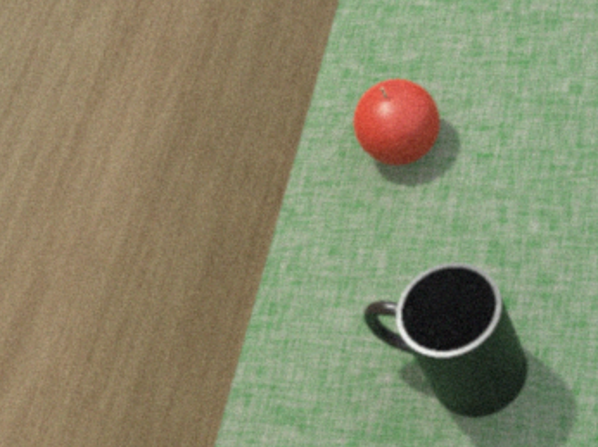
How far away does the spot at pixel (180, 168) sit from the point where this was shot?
125.3 centimetres
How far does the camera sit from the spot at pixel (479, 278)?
82.2 centimetres
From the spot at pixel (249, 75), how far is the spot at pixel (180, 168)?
18.6 centimetres
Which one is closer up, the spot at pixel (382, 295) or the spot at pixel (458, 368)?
the spot at pixel (458, 368)
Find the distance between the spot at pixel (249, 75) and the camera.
139.2 centimetres
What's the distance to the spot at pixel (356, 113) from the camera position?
97.6 centimetres
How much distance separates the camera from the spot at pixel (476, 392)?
82.7 centimetres
